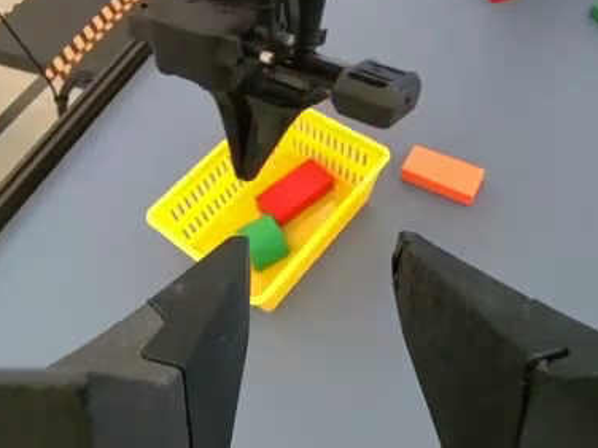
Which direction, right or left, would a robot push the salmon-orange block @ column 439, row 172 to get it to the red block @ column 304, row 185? Left
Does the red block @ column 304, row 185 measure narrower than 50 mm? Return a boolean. True
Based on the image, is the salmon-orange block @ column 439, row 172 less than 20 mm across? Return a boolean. False
